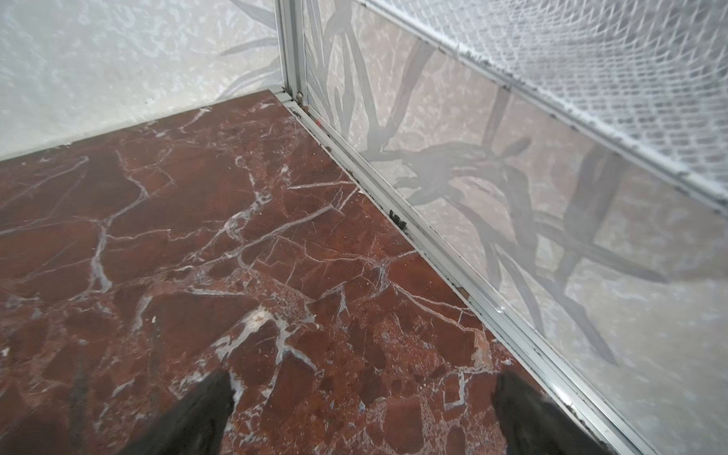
<question>Estimate the camera's range to pixel (x=90, y=319). Give it in centimetres.</question>
<answer>roughly 22.4 centimetres</answer>
<question>Which is the more faraway one, pixel (x=68, y=159) or pixel (x=107, y=442)?</question>
<answer>pixel (x=68, y=159)</answer>
<question>How far into the scene is pixel (x=148, y=50), counting from the camera (centimetres)?</question>
<answer>roughly 35.9 centimetres</answer>
<question>Along the viewing direction, how far away is pixel (x=656, y=388) (centimetres)?</question>
<answer>roughly 23.7 centimetres</answer>
<question>Kindly provide the distance between pixel (x=656, y=388) and pixel (x=546, y=433). Give it in centimetres.</question>
<answer>roughly 28.2 centimetres</answer>
<question>Measure how far pixel (x=393, y=222) and pixel (x=148, y=50) are from each other. Give it in centimetres.</question>
<answer>roughly 39.6 centimetres</answer>
<question>What's the distance from my viewpoint to pixel (x=546, y=433) (centimetres)?</question>
<answer>roughly 6.8 centimetres</answer>
